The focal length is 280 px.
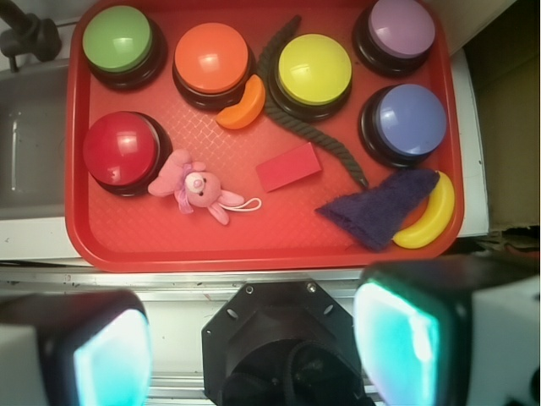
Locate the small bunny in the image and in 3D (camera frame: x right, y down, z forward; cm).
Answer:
[193, 187], at (-5.8, -1.8, 25.2)

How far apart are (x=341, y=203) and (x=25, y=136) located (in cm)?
36.2

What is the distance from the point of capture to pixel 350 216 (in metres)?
0.280

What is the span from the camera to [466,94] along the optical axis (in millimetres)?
305

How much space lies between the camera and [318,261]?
0.917 ft

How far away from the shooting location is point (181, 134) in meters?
0.289

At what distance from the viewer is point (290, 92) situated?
0.262m

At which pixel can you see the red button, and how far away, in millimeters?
(121, 150), 252 millimeters

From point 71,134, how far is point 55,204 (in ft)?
0.263

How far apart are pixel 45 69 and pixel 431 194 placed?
45.0 centimetres

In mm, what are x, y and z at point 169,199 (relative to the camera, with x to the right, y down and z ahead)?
(-90, -8, 287)

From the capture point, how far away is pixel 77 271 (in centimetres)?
28.2

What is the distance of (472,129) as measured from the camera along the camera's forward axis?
0.304 metres

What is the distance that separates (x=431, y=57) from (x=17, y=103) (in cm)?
47.9

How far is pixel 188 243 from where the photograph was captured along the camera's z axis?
0.287m

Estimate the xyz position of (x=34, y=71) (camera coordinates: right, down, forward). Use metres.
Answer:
(-0.257, -0.156, 0.294)

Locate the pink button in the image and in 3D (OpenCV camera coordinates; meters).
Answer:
[401,31], at (0.148, -0.178, 0.268)

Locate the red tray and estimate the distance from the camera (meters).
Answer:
[169, 244], 0.287 meters
